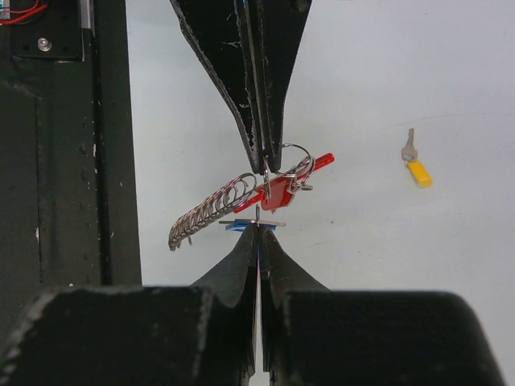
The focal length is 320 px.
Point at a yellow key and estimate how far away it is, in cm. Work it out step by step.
Pixel: (417, 169)
Edge pixels: (411, 160), (428, 186)
Span in pixels = √((428 − 411)² + (186 − 160)²) = 31 px
Actual span ≈ 4.4 cm
Distance = focal length × actual span ÷ span in pixels = 320 × 4.4 ÷ 31 = 45.4 cm
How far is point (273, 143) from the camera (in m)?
0.14
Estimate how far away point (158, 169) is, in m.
0.38
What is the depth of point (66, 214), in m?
0.34
